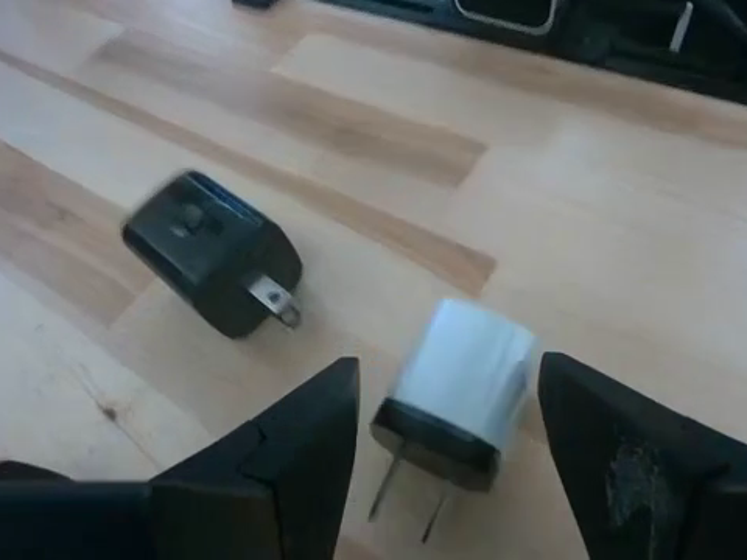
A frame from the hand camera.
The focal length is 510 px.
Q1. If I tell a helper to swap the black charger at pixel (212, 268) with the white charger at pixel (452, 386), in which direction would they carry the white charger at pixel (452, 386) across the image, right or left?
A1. Left

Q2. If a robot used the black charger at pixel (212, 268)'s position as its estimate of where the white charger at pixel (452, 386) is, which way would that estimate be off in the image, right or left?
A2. Left

